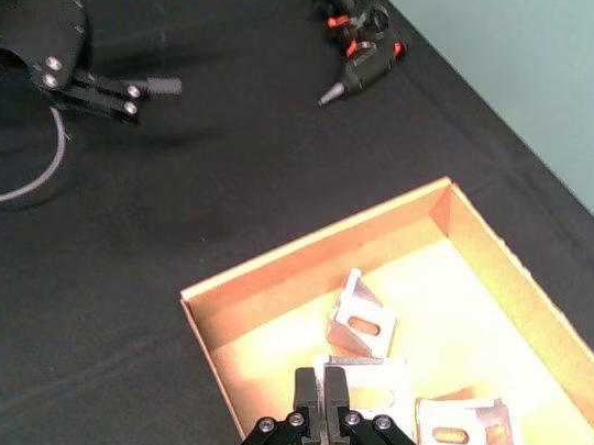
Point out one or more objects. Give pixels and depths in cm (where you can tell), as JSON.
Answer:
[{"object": "silver angle iron", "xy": [370, 375]}, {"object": "box", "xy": [298, 259], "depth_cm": 28.0}]

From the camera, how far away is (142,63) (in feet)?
1.251

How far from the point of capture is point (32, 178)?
30.7cm

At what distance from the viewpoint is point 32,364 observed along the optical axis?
247mm

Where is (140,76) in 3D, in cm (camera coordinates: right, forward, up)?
(-13.7, 37.3, 12.8)

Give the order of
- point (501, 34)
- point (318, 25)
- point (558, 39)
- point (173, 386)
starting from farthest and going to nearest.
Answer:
point (501, 34) > point (558, 39) > point (318, 25) > point (173, 386)

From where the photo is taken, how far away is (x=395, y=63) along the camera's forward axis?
1.392ft

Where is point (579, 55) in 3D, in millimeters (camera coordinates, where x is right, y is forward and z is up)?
(384, 595, 228)

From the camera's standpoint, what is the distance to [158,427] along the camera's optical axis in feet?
0.786

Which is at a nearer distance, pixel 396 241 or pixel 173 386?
pixel 173 386

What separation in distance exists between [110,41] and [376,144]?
0.258 metres

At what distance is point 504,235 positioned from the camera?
34.0cm

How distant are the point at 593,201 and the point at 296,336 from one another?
593mm

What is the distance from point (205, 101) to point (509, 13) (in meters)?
0.541

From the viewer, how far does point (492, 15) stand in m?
0.689

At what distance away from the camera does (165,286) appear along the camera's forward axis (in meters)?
0.282

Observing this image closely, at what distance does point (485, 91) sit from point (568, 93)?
0.496 feet

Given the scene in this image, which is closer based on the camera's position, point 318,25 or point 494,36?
point 318,25
